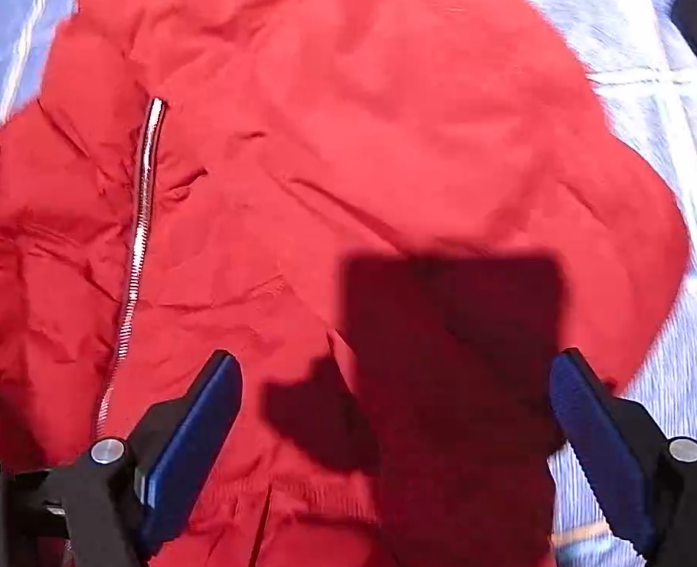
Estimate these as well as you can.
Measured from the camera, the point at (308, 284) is 21.3 centimeters away.
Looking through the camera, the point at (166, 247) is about 30.3 centimeters away.
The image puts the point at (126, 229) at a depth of 31.5 centimeters.
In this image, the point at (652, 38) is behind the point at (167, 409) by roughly 19.3 centimeters.
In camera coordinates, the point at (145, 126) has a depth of 29.1 centimeters.
